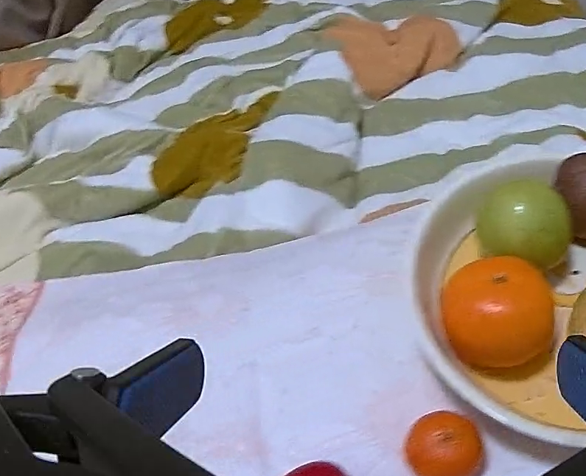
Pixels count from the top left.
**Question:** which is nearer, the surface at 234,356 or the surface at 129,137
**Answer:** the surface at 234,356

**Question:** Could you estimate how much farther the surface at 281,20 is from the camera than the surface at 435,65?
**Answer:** ~6.9 inches

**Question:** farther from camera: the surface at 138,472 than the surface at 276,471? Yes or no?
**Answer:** no

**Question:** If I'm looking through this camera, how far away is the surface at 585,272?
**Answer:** ~11.5 inches

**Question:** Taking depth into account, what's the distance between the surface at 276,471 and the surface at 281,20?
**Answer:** ~35.8 inches

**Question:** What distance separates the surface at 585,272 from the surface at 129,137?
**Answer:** ~26.3 inches

